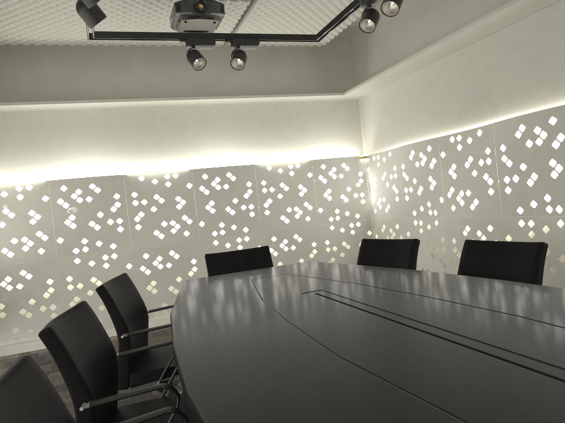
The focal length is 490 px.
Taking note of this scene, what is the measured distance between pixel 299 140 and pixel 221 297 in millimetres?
3149

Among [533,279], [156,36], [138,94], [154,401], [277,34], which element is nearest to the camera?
[154,401]

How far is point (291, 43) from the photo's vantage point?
4.58m

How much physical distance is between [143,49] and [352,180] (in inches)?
92.9

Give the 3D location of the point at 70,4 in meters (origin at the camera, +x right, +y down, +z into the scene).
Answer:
(-1.43, -1.39, 3.29)

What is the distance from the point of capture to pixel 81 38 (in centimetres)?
388

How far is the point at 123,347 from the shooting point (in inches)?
80.6

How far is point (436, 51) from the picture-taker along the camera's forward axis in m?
3.65

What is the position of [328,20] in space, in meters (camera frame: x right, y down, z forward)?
(0.38, -1.59, 4.06)

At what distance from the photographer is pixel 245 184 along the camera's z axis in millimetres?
4609

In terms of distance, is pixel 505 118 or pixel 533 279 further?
pixel 505 118

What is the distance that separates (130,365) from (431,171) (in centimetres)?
289

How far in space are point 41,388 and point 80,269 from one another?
11.0 feet

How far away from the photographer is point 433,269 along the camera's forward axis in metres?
4.14

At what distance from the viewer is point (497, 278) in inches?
82.4

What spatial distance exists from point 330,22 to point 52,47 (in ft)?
8.49

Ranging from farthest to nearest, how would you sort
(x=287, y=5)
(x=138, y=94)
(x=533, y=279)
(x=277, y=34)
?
(x=138, y=94) → (x=287, y=5) → (x=277, y=34) → (x=533, y=279)

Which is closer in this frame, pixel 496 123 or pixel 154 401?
pixel 154 401

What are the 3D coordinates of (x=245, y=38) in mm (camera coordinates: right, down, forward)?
(-228, -1077, 3047)

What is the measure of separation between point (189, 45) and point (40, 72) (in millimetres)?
1959

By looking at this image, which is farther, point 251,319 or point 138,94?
point 138,94

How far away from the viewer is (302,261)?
4.94m

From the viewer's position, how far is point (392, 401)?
851 millimetres
